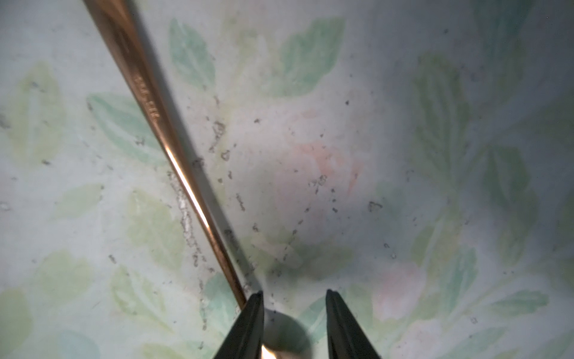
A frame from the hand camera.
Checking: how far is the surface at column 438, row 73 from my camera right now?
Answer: approx. 82 millimetres
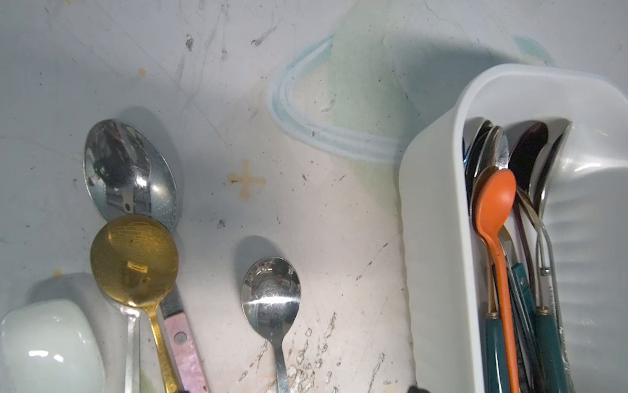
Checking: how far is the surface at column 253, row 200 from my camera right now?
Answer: approx. 179 millimetres
